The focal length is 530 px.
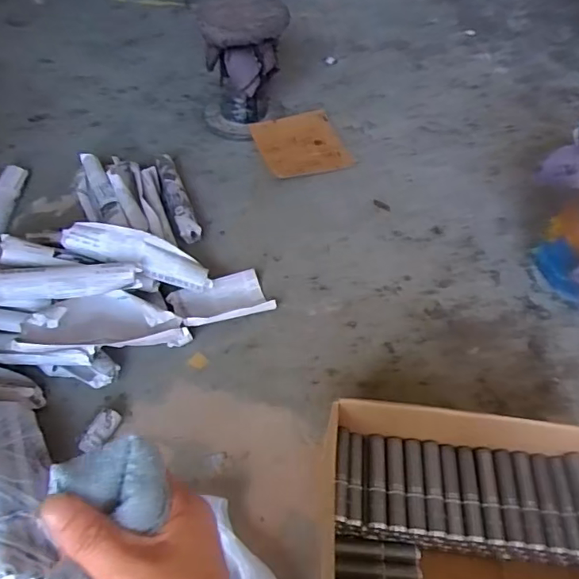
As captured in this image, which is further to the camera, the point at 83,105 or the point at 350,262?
the point at 83,105

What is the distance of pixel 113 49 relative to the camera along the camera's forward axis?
5.536ft

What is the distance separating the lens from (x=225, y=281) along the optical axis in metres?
1.016

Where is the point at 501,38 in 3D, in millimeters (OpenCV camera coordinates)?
(669, -792, 1707)

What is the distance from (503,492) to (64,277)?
755 millimetres

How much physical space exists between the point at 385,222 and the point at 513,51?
91.3 cm

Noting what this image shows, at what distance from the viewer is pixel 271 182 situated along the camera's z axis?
1.235 metres

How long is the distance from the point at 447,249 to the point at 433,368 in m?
0.304

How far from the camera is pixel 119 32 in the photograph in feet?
5.723

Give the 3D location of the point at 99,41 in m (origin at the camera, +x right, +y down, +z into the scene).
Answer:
(-0.623, -0.812, 1.727)

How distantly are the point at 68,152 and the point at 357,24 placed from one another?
1.057 metres

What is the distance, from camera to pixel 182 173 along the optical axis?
48.70 inches

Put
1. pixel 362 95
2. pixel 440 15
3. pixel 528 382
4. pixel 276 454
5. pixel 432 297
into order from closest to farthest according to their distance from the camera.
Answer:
pixel 276 454, pixel 528 382, pixel 432 297, pixel 362 95, pixel 440 15

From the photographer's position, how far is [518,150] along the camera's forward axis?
1340 mm

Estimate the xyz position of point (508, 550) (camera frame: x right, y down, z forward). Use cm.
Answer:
(30.1, 36.0, 73.4)

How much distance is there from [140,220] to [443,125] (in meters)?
0.849

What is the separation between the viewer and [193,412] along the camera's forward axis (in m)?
0.852

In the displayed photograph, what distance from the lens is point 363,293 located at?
1.049 m

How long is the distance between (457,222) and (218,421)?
0.691m

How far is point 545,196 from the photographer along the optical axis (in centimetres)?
127.2

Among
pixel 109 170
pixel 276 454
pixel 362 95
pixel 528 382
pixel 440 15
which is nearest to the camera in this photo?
pixel 276 454

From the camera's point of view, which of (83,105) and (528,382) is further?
(83,105)

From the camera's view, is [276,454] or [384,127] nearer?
[276,454]
